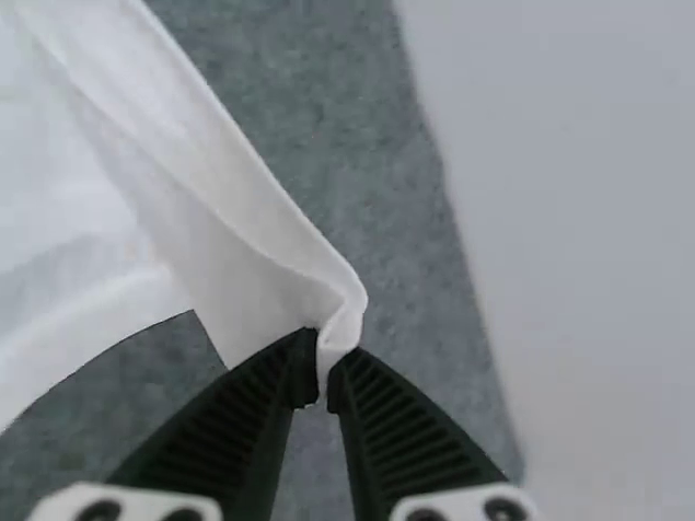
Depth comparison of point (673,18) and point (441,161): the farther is point (441,161).
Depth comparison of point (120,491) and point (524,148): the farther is point (524,148).
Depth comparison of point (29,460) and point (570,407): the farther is point (570,407).
